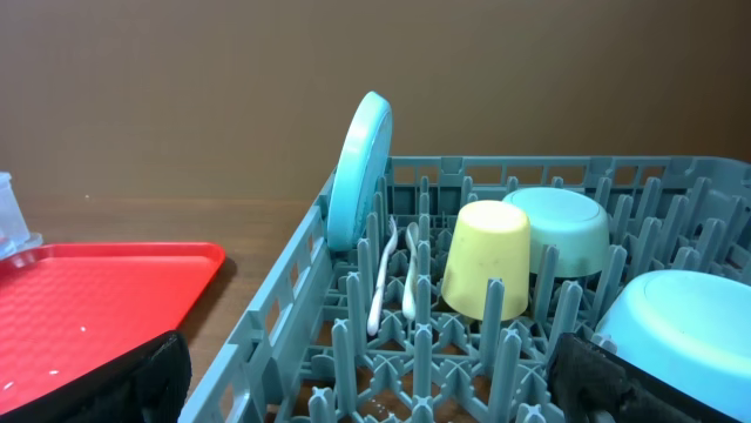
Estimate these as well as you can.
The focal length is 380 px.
To line the gripper up with the cup at 488,253, it needs to move 4 inches to the right.
Along the camera's viewing axis, the cup at 488,253 is 12 inches out.
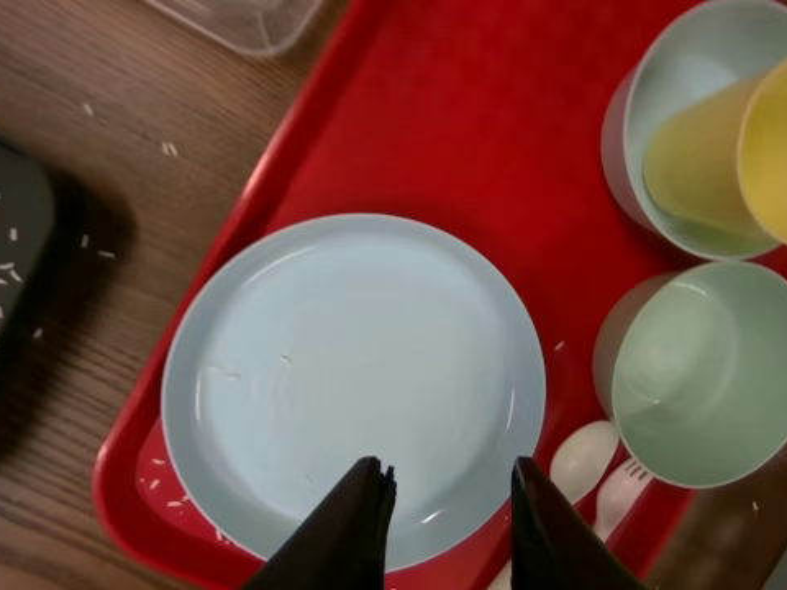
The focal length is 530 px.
To line the gripper up with the cup at 769,161, it needs to move 6 inches to the right.
Along the camera's viewing axis, the cup at 769,161 is 10 inches out.
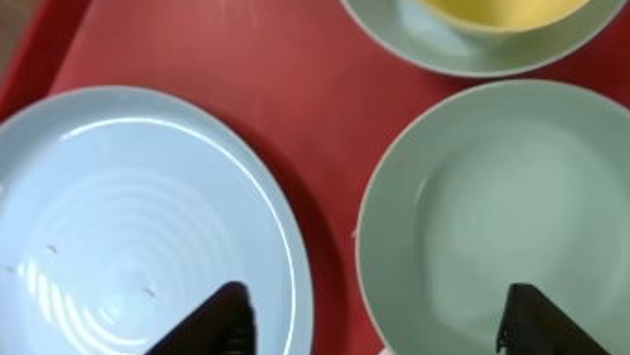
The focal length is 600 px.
Along the camera's viewing axis, the mint-green bowl at 529,187 is 10 inches out.
